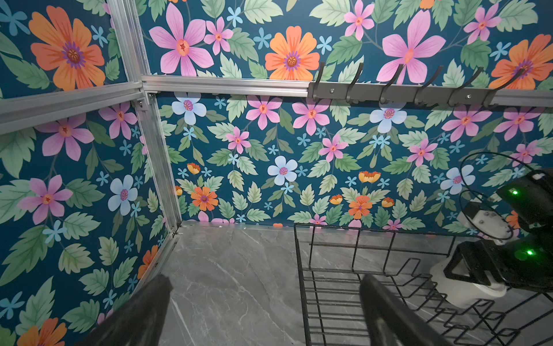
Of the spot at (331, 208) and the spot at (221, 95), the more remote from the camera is the spot at (331, 208).
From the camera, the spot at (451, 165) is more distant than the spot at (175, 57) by 9.4 cm.
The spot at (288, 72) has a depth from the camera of 44.2 cm.
